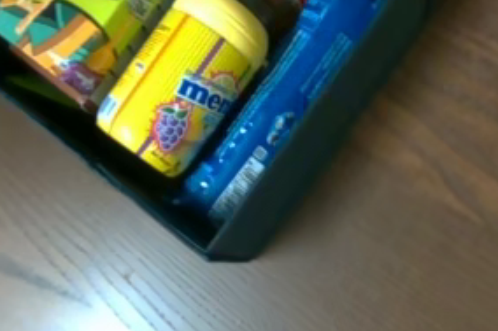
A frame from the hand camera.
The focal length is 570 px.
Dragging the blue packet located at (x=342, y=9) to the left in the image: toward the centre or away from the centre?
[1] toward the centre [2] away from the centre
1
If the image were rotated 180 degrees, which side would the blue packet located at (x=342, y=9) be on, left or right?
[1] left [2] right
1
